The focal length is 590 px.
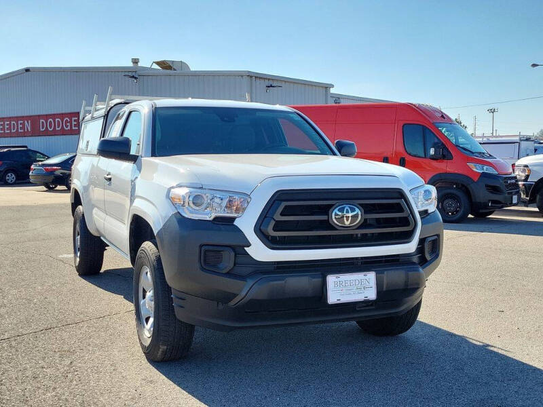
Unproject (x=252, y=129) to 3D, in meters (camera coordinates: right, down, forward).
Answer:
(-0.17, -0.63, 5.08)

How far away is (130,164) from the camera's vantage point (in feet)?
15.5

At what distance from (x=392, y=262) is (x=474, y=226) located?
8581 millimetres

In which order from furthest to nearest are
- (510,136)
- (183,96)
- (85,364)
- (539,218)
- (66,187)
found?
(510,136) → (183,96) → (66,187) → (539,218) → (85,364)

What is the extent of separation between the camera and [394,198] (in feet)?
12.1

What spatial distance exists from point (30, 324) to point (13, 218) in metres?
8.84

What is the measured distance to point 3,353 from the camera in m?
4.08

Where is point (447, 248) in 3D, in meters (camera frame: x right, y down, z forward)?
(2.60, 0.67, 8.72)

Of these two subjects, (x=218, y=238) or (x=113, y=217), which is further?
(x=113, y=217)

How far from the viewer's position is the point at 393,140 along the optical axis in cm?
1271

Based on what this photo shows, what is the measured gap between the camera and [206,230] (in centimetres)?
334

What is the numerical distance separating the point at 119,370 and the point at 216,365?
0.63 metres

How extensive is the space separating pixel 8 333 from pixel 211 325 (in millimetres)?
2013

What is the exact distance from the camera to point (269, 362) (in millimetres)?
3994

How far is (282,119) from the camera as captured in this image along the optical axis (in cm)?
543

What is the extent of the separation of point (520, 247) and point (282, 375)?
6.18 metres

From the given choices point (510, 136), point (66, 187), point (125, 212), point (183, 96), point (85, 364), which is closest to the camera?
point (85, 364)

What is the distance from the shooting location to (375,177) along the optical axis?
12.2 ft

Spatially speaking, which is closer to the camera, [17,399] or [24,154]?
[17,399]

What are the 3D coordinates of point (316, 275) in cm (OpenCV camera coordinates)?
(26, 41, 340)

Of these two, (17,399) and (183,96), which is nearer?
(17,399)

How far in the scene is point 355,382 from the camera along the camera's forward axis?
3.63 meters

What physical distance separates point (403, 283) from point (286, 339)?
123 centimetres
